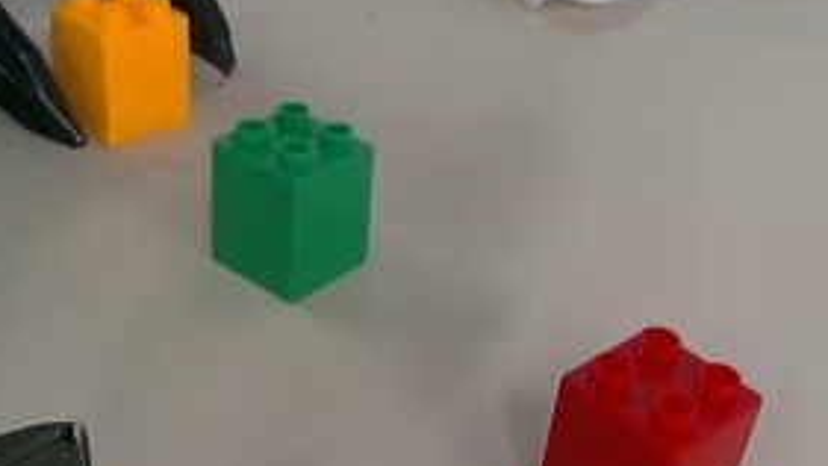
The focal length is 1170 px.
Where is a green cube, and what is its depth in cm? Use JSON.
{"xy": [293, 175], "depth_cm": 29.8}
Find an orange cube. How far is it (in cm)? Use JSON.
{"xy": [122, 39], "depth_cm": 35.3}
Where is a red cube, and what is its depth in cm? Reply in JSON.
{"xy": [652, 423], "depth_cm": 23.3}
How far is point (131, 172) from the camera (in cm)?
36.1
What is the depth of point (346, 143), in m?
0.31
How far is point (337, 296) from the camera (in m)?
0.32
